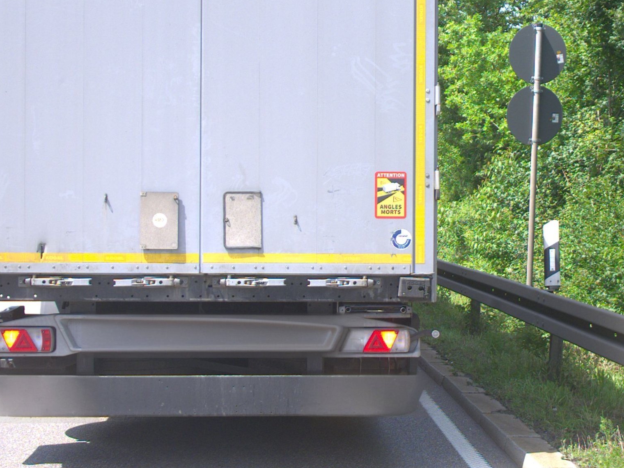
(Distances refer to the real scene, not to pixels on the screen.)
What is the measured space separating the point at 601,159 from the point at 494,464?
40.1 feet

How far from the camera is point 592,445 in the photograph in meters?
8.42

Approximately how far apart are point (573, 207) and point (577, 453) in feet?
46.2

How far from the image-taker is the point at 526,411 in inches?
379

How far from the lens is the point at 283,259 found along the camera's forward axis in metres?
7.48

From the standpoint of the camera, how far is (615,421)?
9.31 meters

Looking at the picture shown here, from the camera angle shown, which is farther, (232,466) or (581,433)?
(581,433)

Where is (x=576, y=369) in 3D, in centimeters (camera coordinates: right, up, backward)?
(206, -104, -1093)

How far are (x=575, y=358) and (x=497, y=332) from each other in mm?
3736

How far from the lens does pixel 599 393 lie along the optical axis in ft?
34.3

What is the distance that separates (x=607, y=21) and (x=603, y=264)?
3.30 meters

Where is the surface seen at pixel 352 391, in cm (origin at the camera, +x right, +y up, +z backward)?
(22, -85, -762)

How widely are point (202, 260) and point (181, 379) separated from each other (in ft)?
4.70

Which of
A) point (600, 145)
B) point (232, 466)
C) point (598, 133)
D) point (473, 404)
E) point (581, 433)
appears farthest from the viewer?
point (598, 133)

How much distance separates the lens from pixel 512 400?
401 inches

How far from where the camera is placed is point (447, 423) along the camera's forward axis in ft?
32.0

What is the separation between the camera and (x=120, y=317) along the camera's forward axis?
910cm

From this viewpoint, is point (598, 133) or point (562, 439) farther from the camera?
point (598, 133)

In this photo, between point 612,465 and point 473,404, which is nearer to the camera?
point 612,465

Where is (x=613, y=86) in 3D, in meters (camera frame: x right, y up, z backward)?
(4.58, 2.23, -21.38)

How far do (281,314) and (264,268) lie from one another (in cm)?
374

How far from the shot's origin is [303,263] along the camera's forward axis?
747cm

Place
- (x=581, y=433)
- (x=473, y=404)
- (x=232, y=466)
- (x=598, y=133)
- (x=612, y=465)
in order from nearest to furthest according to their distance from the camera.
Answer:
(x=612, y=465), (x=232, y=466), (x=581, y=433), (x=473, y=404), (x=598, y=133)
